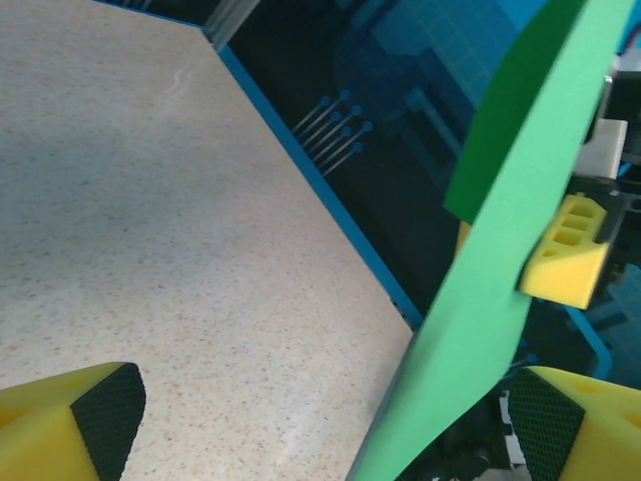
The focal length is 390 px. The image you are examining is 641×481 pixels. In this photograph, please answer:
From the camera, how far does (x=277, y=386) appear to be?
435mm

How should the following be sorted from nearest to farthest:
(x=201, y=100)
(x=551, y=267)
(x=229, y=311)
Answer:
(x=551, y=267) < (x=229, y=311) < (x=201, y=100)

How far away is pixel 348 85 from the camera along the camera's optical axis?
740 mm

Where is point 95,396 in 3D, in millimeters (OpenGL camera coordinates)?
(-44, -30, -75)

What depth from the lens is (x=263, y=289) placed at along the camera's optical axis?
0.499 m

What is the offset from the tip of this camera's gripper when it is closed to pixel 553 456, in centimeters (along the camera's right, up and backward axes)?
(4.5, -0.8, 1.7)

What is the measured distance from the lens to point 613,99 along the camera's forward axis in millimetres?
196

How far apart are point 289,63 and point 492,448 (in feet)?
2.370

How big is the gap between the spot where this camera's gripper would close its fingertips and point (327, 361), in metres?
0.440

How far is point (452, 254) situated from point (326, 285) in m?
0.285

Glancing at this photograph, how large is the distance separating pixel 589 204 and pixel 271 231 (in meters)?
0.432

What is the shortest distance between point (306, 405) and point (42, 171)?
0.366 meters

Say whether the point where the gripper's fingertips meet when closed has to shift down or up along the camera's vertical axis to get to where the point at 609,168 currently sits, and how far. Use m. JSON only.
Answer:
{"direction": "up", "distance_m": 0.074}

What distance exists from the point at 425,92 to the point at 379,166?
0.156 meters

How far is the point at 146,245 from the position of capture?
0.406m

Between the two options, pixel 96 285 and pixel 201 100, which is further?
pixel 201 100

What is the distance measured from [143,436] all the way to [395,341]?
0.443 m

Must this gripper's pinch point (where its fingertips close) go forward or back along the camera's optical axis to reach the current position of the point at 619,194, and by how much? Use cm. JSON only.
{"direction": "forward", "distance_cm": 11.5}

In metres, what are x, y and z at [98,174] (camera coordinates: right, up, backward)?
(-0.233, 0.068, -0.406)

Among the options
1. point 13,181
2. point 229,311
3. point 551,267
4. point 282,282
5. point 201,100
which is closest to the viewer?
point 551,267

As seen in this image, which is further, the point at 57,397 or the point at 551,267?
the point at 551,267

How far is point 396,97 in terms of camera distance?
2.325ft

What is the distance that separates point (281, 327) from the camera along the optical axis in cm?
48.6

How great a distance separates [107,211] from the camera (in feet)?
1.286

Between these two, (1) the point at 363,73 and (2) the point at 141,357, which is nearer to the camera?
(2) the point at 141,357

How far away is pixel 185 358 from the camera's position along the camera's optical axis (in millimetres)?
373

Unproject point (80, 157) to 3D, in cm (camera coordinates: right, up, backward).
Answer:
(-24.9, 8.5, -40.1)
